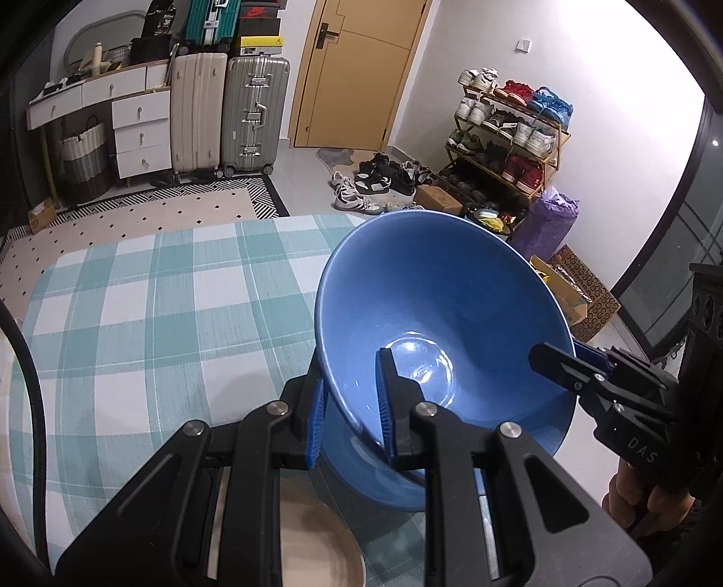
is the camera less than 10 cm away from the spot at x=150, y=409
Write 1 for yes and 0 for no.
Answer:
0
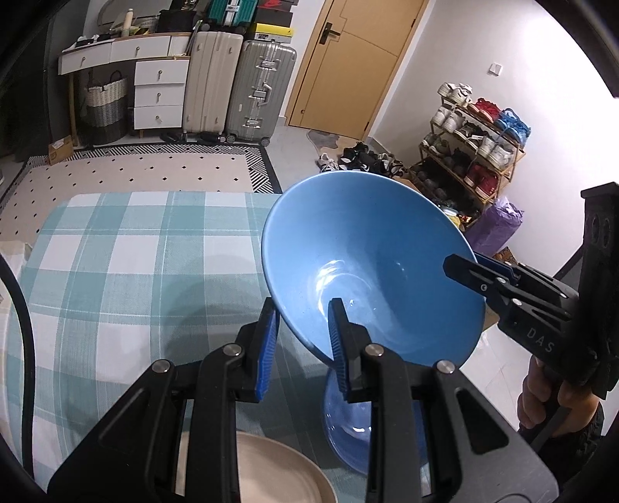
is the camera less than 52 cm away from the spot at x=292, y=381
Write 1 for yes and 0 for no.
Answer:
1
